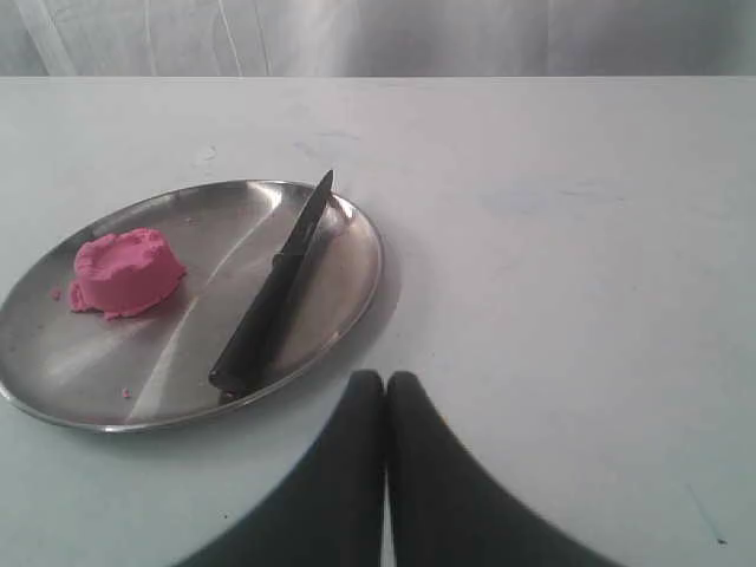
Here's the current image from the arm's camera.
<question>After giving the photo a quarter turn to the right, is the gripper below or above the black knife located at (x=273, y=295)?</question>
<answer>below</answer>
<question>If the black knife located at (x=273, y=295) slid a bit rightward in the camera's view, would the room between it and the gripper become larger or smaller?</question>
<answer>smaller</answer>
